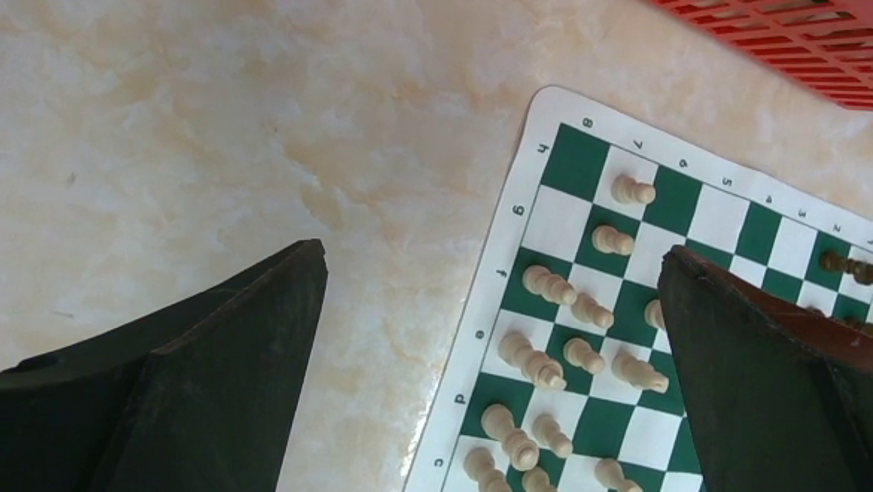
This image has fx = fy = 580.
Query: To bring the board @ (760, 228) to the cream turned chessmen @ (495, 489), is the motion to the right or to the left in the image?
Result: Left.
Query: Does moving the gripper forward 40 centimetres result in the fingertips stopping short of the board @ (760, 228)?
Result: No.
Query: The board @ (760, 228) is the goal: which vertical direction on screen gets the cream turned chessmen @ (495, 489) there?
Result: Up.
